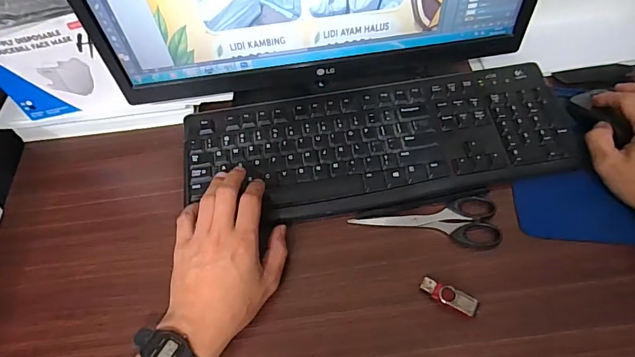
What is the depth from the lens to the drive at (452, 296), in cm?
38.3
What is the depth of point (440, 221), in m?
0.424
